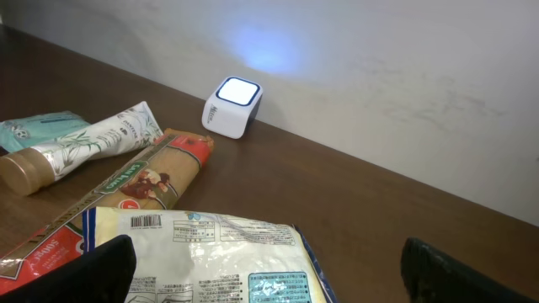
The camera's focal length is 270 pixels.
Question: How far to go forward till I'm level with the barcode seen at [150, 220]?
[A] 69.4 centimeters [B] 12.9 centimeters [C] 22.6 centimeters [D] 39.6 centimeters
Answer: [B]

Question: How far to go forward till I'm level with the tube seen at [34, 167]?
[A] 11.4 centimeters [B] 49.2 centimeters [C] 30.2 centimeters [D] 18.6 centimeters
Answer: [D]

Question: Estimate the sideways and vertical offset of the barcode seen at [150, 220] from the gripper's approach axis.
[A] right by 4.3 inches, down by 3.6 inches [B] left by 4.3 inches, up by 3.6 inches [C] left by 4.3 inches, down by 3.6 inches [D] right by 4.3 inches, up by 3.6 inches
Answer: [C]

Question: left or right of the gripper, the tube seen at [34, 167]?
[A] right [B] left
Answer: [B]

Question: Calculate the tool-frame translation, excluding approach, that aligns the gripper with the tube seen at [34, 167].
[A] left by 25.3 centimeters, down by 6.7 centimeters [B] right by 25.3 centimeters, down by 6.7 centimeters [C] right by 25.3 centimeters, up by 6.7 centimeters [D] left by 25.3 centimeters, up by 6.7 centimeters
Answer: [A]

